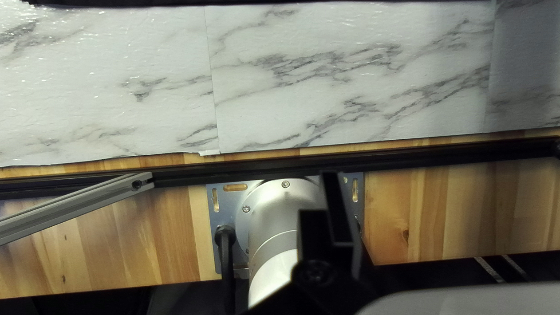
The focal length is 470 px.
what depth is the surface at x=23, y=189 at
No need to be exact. 52 cm
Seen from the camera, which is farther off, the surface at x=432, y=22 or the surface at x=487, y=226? the surface at x=487, y=226
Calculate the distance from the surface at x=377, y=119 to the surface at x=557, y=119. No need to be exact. 21 cm
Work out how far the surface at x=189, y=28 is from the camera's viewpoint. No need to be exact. 49 cm
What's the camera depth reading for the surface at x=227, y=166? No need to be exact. 54 cm
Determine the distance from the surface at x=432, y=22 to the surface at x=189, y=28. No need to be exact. 26 cm
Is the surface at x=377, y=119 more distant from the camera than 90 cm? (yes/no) no
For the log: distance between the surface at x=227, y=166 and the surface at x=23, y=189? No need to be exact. 23 cm
